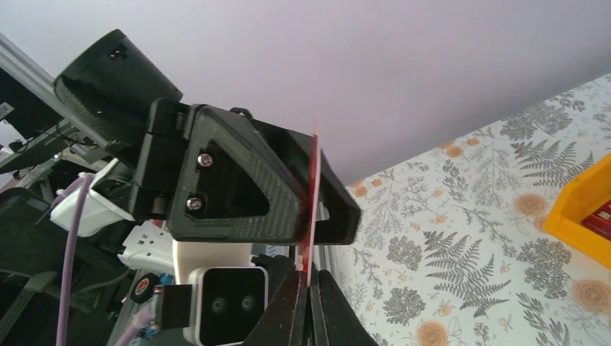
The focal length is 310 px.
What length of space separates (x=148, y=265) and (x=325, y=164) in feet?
1.372

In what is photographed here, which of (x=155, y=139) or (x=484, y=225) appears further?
(x=484, y=225)

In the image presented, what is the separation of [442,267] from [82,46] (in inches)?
27.47

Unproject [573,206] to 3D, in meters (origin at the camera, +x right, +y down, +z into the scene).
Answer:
(0.347, 0.040, 0.398)

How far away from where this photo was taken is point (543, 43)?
1.827ft

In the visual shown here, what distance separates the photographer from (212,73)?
56.6cm

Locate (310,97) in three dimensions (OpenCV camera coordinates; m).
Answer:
(0.007, -0.153, 0.607)

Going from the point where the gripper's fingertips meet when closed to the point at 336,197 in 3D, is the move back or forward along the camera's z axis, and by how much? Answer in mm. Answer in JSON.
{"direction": "forward", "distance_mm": 32}

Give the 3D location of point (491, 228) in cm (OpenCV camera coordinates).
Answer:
(28.7, 8.2, 47.7)

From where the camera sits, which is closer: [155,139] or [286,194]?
[286,194]

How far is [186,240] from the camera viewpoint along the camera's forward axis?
142 millimetres

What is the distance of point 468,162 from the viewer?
1.904 feet

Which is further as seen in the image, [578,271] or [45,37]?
[45,37]

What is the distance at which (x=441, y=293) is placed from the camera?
452 mm

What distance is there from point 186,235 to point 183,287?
1.76 inches

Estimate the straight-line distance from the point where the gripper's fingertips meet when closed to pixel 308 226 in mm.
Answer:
18

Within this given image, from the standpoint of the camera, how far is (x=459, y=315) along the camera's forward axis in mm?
421

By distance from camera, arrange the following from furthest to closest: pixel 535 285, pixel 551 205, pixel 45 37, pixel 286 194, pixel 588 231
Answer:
pixel 45 37
pixel 551 205
pixel 535 285
pixel 588 231
pixel 286 194

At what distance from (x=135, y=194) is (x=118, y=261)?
38.4 cm

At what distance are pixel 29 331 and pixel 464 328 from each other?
3321mm

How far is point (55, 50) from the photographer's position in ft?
1.732

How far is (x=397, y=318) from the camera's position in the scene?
1.506 feet

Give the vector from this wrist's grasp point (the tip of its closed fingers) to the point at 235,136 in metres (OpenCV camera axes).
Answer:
(-0.031, -0.050, 0.033)

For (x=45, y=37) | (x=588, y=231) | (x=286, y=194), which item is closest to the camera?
(x=286, y=194)

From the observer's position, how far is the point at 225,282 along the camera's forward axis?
0.569 ft

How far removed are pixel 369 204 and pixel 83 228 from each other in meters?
0.481

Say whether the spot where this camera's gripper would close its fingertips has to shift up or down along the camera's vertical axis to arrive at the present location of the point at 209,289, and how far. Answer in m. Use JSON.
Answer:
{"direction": "down", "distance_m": 0.028}
